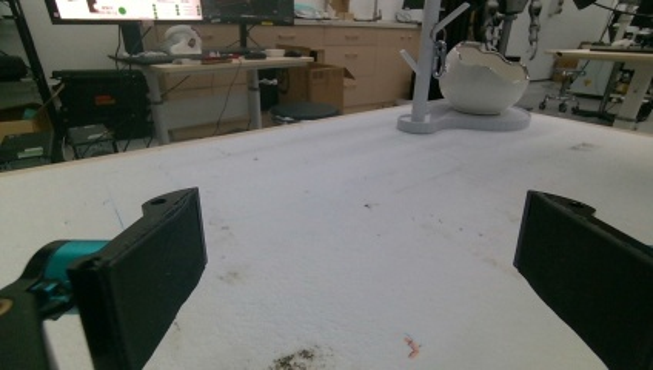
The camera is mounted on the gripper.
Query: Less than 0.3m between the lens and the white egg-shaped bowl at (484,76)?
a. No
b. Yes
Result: a.
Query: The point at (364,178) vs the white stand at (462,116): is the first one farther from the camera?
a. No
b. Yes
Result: a.
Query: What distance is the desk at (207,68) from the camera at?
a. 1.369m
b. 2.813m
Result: a.
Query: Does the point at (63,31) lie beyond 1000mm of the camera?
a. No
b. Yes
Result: b.
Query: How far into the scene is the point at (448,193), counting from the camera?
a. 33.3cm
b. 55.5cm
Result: a.
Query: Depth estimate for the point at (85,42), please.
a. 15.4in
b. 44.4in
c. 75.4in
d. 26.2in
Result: c.
